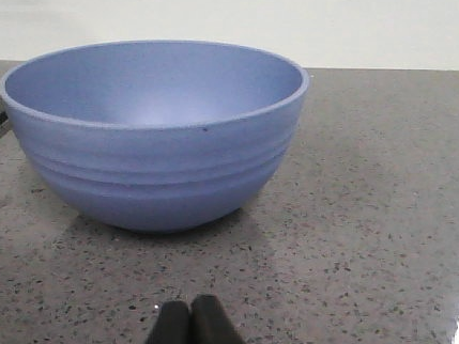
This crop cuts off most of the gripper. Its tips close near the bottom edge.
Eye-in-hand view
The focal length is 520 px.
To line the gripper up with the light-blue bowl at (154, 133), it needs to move 1.3 centimeters to the left.
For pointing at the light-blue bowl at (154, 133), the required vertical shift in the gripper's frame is up.
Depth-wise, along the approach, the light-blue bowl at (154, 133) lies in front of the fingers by 9.4 centimeters.
